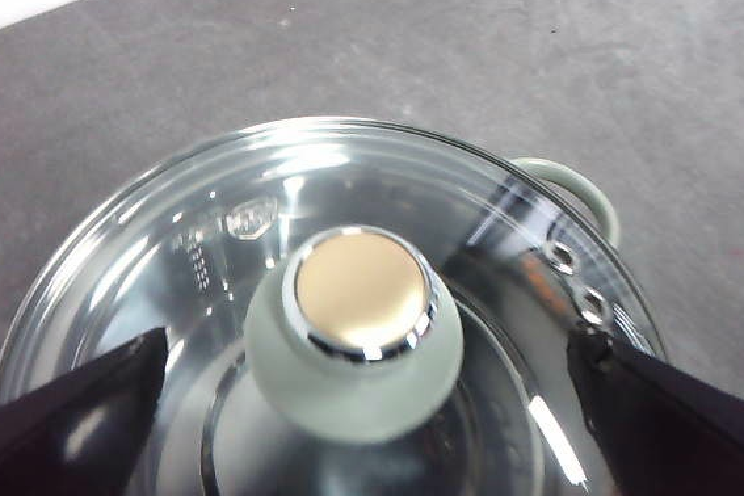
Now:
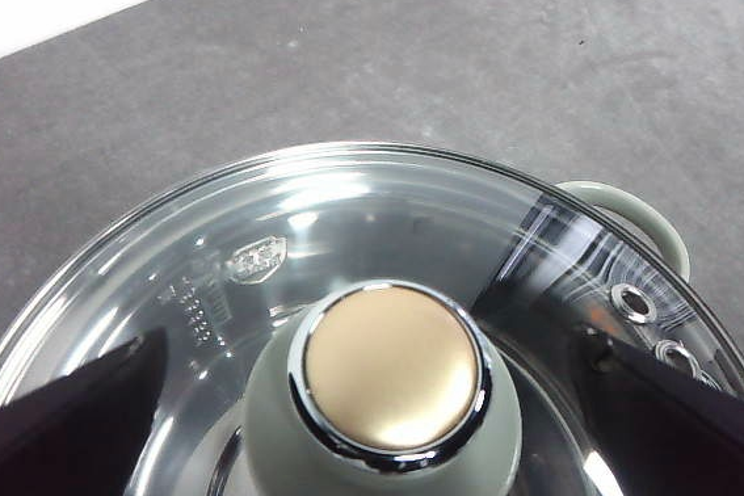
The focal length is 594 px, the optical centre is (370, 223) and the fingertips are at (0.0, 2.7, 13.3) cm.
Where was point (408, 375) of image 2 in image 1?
[376, 296]
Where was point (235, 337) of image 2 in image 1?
[233, 283]
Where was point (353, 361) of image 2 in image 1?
[333, 285]
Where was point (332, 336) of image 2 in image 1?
[318, 266]
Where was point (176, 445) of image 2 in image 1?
[186, 365]
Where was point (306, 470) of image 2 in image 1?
[296, 367]
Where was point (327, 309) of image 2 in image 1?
[314, 245]
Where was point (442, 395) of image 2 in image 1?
[400, 310]
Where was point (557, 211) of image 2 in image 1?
[509, 183]
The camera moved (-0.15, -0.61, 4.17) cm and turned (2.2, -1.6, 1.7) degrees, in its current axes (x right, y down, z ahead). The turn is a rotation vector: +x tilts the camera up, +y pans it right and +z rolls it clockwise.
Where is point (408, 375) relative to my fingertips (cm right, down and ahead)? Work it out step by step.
Same point in image 1: (376, 296)
Lens distortion: small
With the camera's turn undone = (376, 296) rotated by (-2.2, 1.6, -1.7) degrees = (395, 319)
Shift in y = 319 - 375 = -56 px
Pixels from centre = 319 - 223 = 96 px
Depth = (focal length · move down - pixels from centre · move ahead) / shift = (594 · (-0.61) - 96 · 4.17) / (-56) = (-362.34 - 400.32) / (-56) = -762.66 / (-56) = 13.6 cm
Right of the camera = (x - centre x) · depth / focal length = (408 - 370) · 13.6 / 594 = 0.9 cm
Down from the camera = (y - centre y) · depth / focal length = (375 - 223) · 13.6 / 594 = 3.5 cm
Offset = (right, down, depth) - fingertips = (0.9, 3.5, 13.6) - (0.0, 2.7, 13.3) = (0.9, 0.8, 0.3) cm
Would the fingertips close on that exact spot? yes
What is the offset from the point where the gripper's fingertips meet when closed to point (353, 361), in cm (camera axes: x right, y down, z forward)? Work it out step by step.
Same point in image 1: (333, 285)
Lens distortion: small
With the camera's turn undone = (333, 285) rotated by (-2.2, 1.6, -1.7) degrees = (352, 309)
Shift in y = 309 - 361 = -52 px
Pixels from centre = 309 - 223 = 86 px
Depth = (focal length · move down - pixels from centre · move ahead) / shift = (594 · (-0.61) - 86 · 4.17) / (-52) = (-362.34 - 358.62) / (-52) = -720.96 / (-52) = 13.9 cm
Right of the camera = (x - centre x) · depth / focal length = (353 - 370) · 13.9 / 594 = -0.4 cm
Down from the camera = (y - centre y) · depth / focal length = (361 - 223) · 13.9 / 594 = 3.2 cm
Offset = (right, down, depth) - fingertips = (-0.4, 3.2, 13.9) - (0.0, 2.7, 13.3) = (-0.4, 0.5, 0.6) cm
Would the fingertips close on that exact spot? yes
